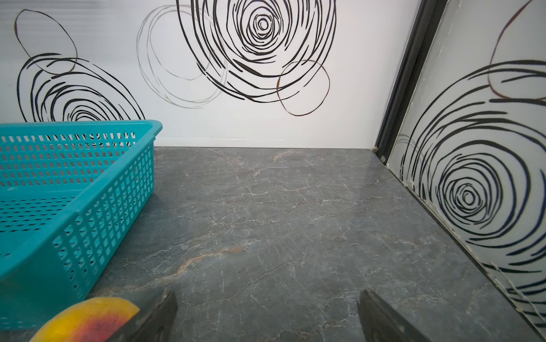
Along the camera's viewing axis, the spot at pixel column 230, row 135 is 51 cm out.
Along the camera's viewing axis, the blushed peach at column 85, row 319 is 12 cm out.
Along the camera's viewing axis, the spot at pixel column 49, row 205 is 30 cm out.
Along the camera's viewing axis, the spot at pixel column 293, row 214 is 29 cm out.
Along the camera's viewing axis, the spot at pixel column 251, row 42 is 41 cm out.
Along the camera's viewing axis, the spot at pixel column 284, row 247 is 24 cm out.
